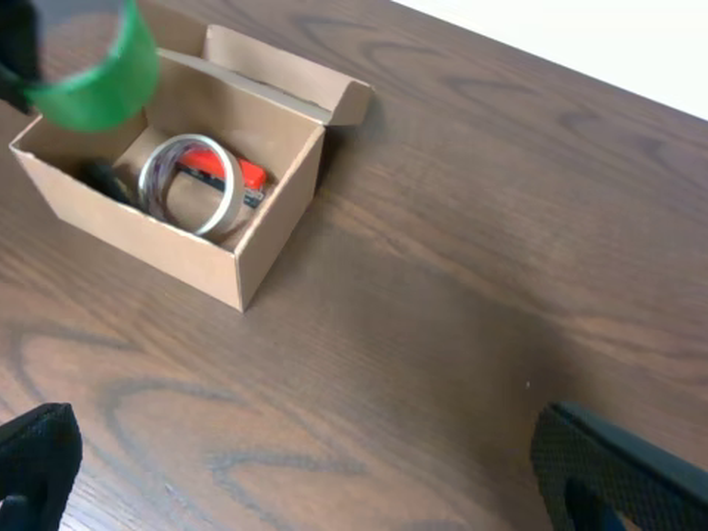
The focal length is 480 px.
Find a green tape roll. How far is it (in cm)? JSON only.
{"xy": [95, 98], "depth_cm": 27.3}
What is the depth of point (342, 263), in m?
0.428
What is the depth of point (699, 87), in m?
0.529
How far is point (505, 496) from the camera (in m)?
0.348
